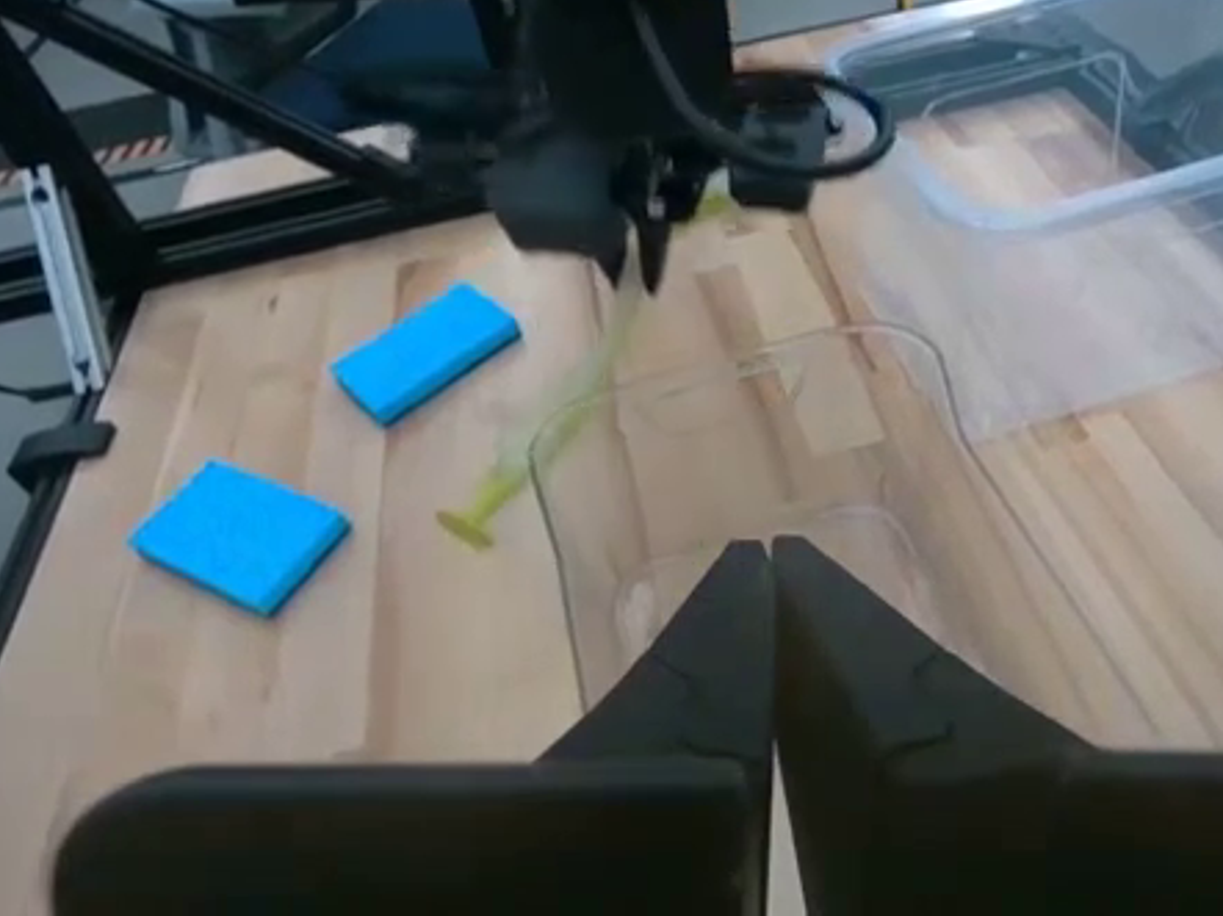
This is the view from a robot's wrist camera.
Determine whether the blue sponge at (239, 532) is wider than 3 cm.
Answer: Yep
Compute the depth of the blue sponge at (239, 532) in camera coordinates. A rough figure will do.
Answer: Approx. 47 cm
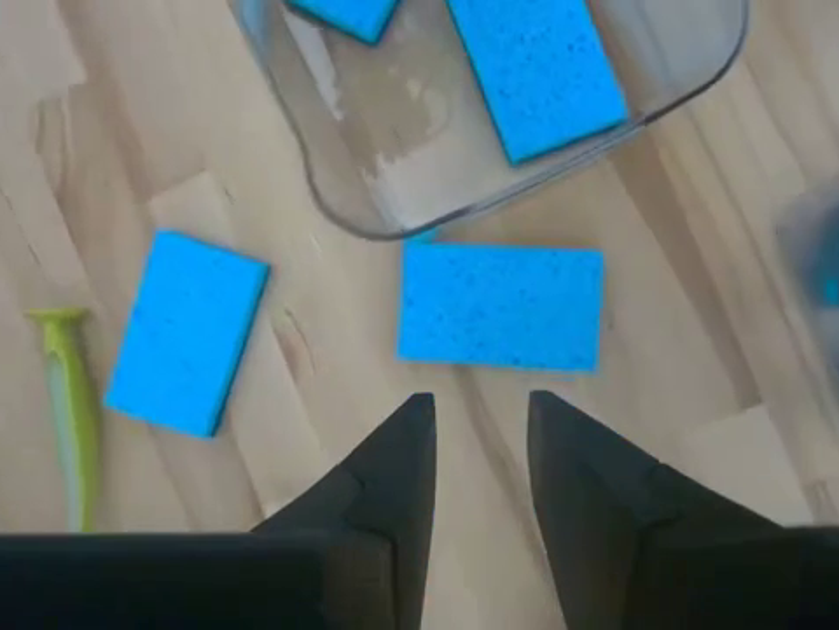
Compute the depth of the small bin at (409, 168) in camera coordinates. A rough figure will do.
Answer: Approx. 31 cm
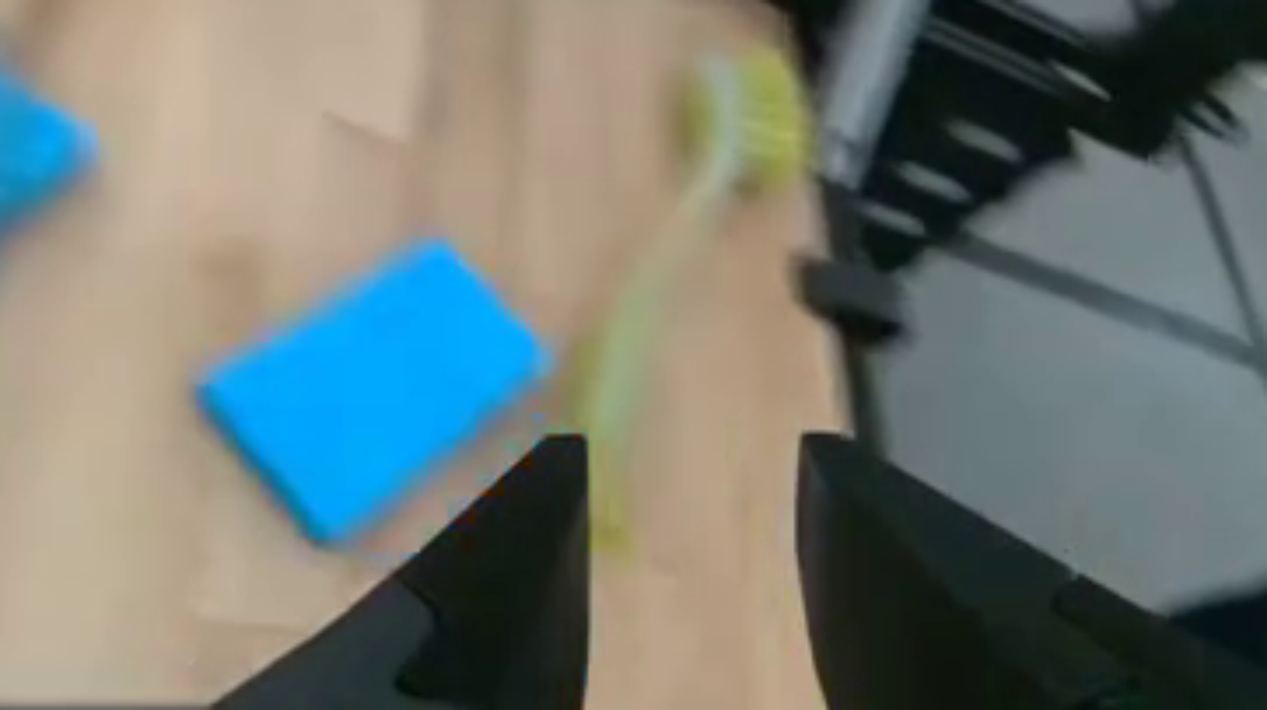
Compute the depth of the yellow-green brush in camera coordinates. A rough figure will do.
Answer: Approx. 50 cm
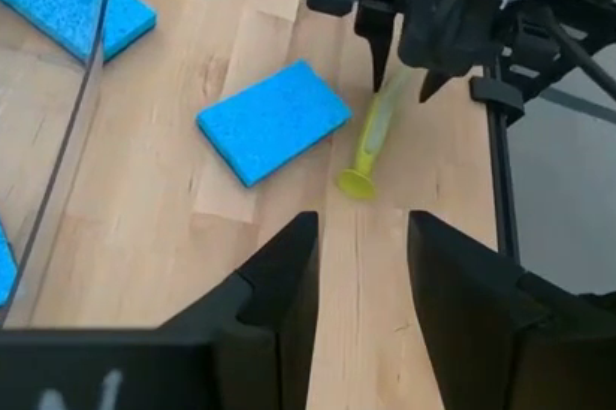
Compute the depth of the blue sponge at (263, 124) in camera coordinates. A rough figure will do.
Answer: Approx. 35 cm
